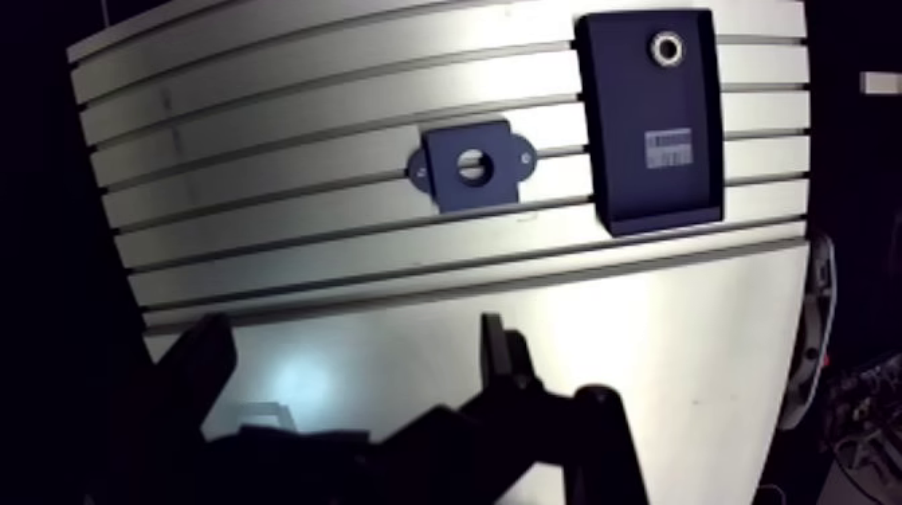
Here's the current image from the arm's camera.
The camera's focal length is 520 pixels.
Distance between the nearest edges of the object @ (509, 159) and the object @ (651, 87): 5 cm
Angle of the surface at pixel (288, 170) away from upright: 90 degrees
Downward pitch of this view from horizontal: 71 degrees
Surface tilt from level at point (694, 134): 1 degree
